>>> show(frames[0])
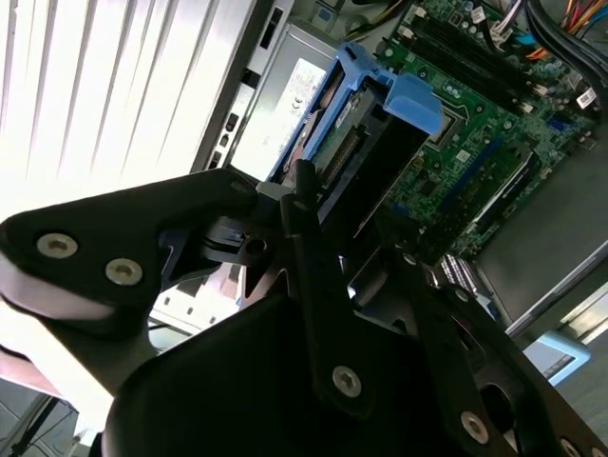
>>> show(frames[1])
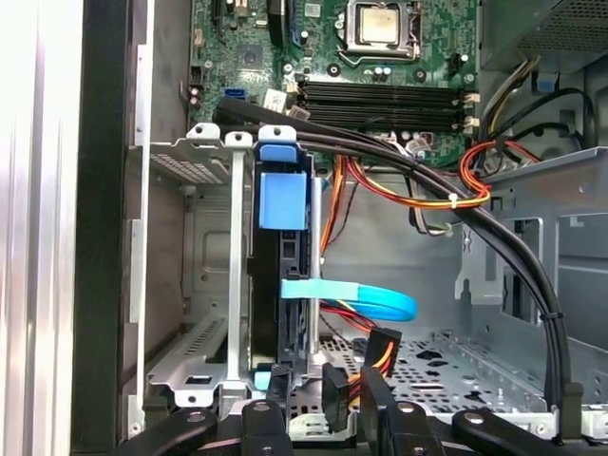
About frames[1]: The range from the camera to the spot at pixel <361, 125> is 31.2cm.
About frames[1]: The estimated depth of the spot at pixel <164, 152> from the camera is 18.8cm.
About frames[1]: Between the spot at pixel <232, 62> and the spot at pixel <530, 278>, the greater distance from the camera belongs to the spot at pixel <232, 62>.
